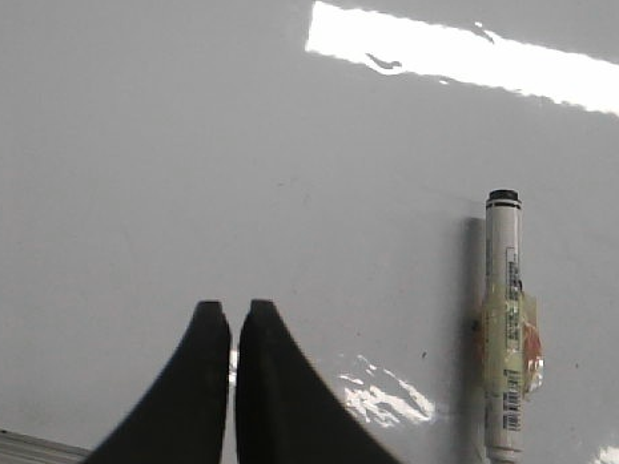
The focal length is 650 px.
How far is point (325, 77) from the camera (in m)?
0.343
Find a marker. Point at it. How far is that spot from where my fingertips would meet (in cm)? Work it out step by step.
Where the fingertips would meet: pixel (235, 348), depth ~ 11.6 cm
Marker: pixel (505, 294), depth ~ 29.2 cm
Forward = object depth - fingertip depth = 29.2 - 11.6 = 17.6 cm
Right of the fingertips ~ 11.9 cm
Down from the fingertips ~ 2.5 cm
Total distance = sqrt(forward**2 + right**2 + down**2) = sqrt(17.6**2 + 11.9**2 + 2.5**2) = 21.4 cm
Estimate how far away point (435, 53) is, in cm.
35.4
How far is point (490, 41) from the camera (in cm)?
36.0
